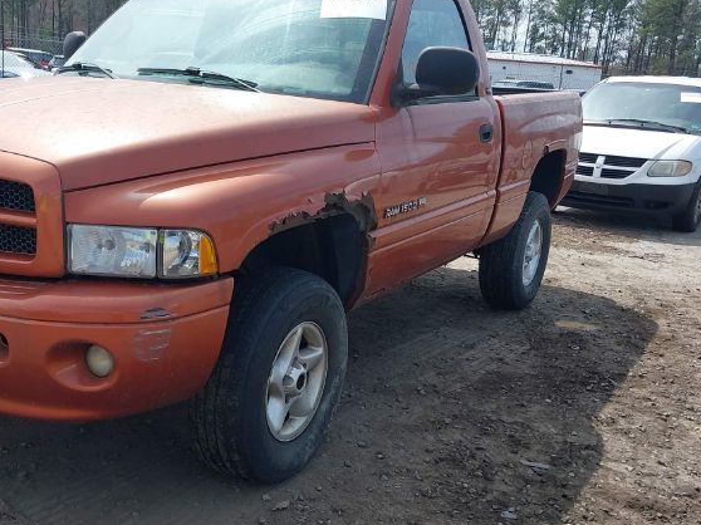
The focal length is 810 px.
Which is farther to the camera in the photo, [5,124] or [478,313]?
[478,313]

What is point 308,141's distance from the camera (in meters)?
3.20

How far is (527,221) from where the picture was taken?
581cm

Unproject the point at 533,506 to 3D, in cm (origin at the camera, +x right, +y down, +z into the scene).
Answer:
(74, 99, 335)

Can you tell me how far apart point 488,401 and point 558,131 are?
7.84 feet

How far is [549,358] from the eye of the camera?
5.19 meters

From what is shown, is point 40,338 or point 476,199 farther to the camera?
point 476,199

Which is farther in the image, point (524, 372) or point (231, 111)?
point (524, 372)

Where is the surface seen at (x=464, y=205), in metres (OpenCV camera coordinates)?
(0.62, -0.31, 4.54)

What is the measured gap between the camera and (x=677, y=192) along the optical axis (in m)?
9.95

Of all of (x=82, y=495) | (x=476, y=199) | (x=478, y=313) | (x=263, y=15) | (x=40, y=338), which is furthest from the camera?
(x=478, y=313)

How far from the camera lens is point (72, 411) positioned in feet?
8.31

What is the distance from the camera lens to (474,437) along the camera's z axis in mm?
3932

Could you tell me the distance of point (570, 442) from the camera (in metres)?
4.00

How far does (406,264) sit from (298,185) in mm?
1202

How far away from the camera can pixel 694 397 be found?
478cm

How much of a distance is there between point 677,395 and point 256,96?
3021mm

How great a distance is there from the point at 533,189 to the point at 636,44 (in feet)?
273

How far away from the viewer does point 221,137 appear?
9.37 ft

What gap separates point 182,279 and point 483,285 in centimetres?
373

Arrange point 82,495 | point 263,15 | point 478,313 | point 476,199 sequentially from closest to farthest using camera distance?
point 82,495 → point 263,15 → point 476,199 → point 478,313

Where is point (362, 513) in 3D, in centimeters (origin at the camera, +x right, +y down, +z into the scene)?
(5, 97, 314)

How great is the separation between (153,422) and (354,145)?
5.14 feet
